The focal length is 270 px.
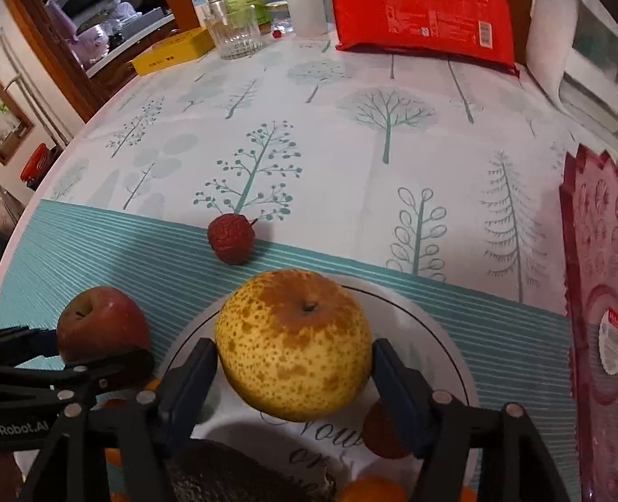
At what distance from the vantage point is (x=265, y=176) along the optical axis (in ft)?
0.670

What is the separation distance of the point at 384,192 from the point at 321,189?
4.5 centimetres

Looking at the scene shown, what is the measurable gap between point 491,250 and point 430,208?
52 millimetres

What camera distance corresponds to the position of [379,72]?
0.888 feet

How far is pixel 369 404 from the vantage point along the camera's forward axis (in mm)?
124

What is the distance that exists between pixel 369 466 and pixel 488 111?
1.115ft

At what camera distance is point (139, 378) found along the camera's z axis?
0.379 feet

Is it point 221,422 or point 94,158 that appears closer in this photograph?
point 221,422

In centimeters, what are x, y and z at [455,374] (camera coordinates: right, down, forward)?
(8.4, 6.7, 12.5)

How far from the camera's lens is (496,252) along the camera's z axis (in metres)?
0.154

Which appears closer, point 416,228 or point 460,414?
point 460,414

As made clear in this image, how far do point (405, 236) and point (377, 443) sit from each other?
12.2cm

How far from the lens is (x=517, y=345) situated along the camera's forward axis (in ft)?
0.408

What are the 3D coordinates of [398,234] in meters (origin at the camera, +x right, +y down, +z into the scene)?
(0.057, -0.011, 0.168)

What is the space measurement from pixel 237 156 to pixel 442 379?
225mm

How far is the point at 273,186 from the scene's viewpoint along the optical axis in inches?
7.79

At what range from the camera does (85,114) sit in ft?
2.606

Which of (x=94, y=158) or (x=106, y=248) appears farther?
(x=94, y=158)

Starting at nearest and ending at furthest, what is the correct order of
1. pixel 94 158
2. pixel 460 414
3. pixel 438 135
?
pixel 460 414 → pixel 438 135 → pixel 94 158

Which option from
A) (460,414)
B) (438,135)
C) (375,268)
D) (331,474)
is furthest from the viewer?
(438,135)

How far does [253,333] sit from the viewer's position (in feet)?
0.305

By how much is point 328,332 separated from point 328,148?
0.164m

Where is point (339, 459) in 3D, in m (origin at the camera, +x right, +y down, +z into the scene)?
(0.018, 0.108, 0.111)
